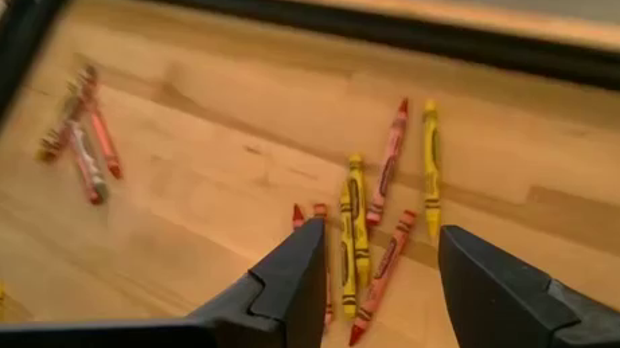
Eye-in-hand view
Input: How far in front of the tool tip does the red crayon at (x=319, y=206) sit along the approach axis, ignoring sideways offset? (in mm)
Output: About 185 mm.
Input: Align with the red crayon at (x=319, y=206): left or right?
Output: Left.
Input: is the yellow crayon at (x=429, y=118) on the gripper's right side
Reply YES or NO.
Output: YES.
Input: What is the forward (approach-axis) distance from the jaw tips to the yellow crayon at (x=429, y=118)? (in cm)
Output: About 19.8 cm.
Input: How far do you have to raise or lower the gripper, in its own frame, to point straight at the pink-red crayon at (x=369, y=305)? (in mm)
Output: Down 127 mm.
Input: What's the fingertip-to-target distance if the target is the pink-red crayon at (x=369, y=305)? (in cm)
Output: About 18.6 cm.
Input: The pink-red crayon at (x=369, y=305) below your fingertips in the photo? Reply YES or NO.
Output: YES.
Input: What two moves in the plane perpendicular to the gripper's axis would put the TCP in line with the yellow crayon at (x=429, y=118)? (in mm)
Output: Right 42 mm, then down 20 mm.
